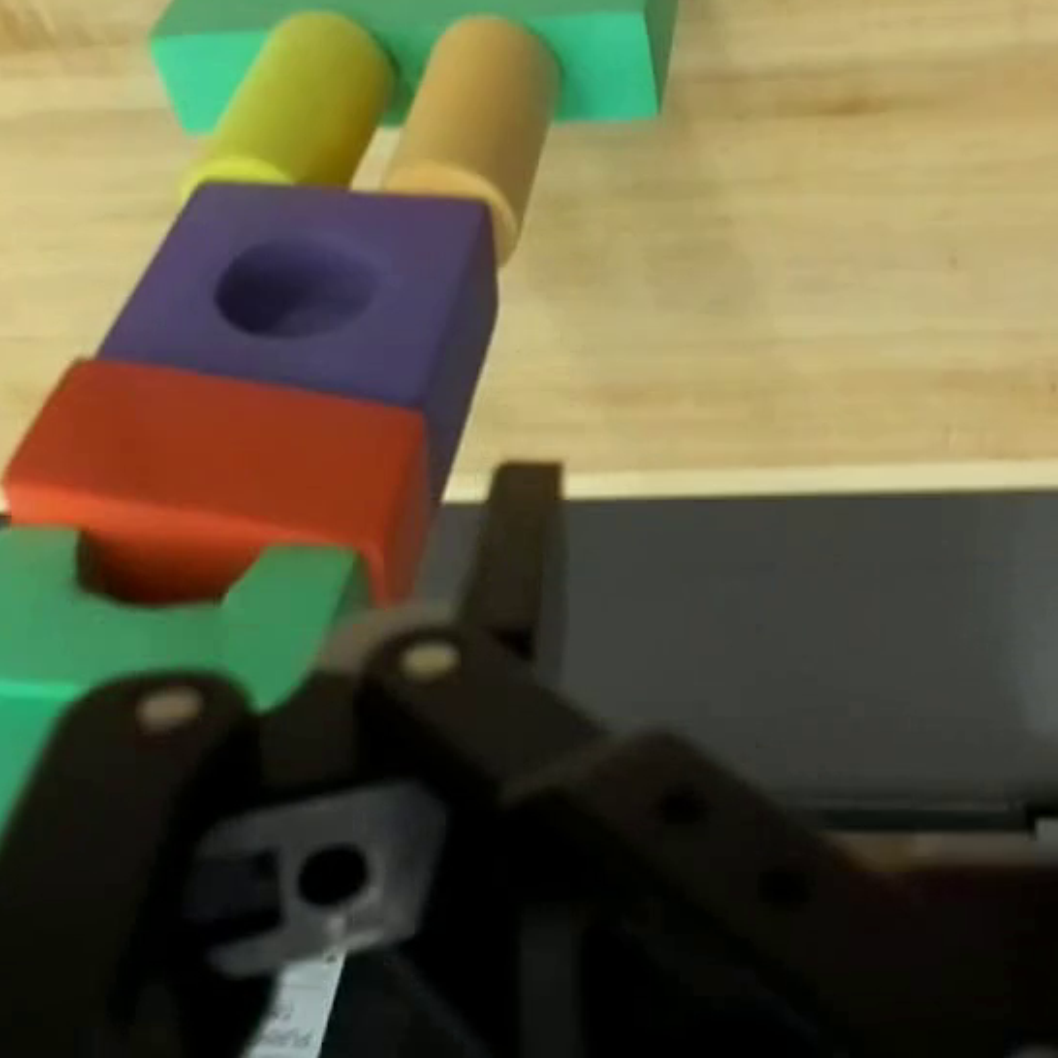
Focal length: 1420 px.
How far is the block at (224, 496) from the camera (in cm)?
27.9
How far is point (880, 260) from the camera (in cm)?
57.5
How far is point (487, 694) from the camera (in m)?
0.110
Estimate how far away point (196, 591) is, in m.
0.282
